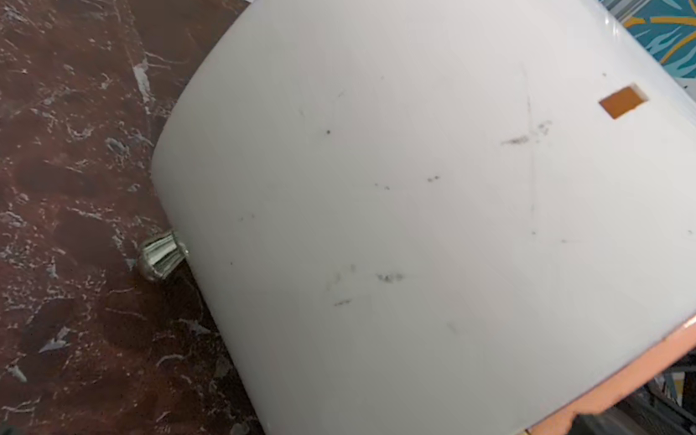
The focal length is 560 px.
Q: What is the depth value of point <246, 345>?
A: Around 0.203 meters
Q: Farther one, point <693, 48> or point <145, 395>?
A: Point <693, 48>
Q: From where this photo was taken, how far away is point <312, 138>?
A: Around 0.179 meters
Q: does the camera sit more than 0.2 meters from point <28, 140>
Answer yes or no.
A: Yes
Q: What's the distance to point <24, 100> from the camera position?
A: Around 0.321 meters
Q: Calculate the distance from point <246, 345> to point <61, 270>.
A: Around 0.144 meters
